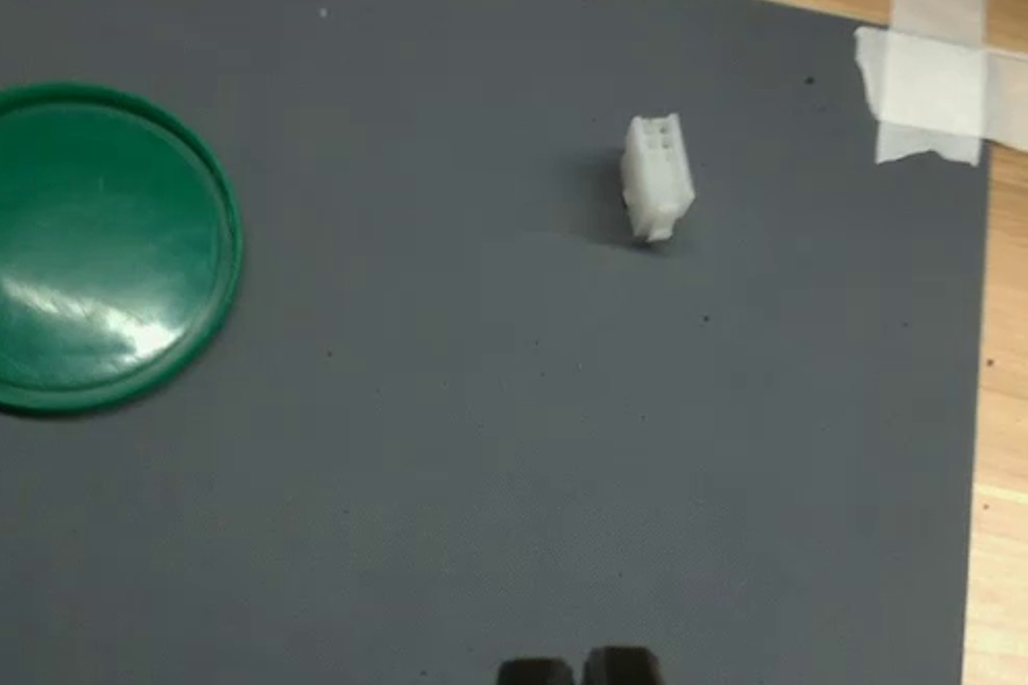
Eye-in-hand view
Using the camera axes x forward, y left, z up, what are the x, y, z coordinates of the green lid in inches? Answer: (12.6, 4.6, 1.7)
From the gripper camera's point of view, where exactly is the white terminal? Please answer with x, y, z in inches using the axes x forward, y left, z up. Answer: (12.9, -1.4, 2.4)
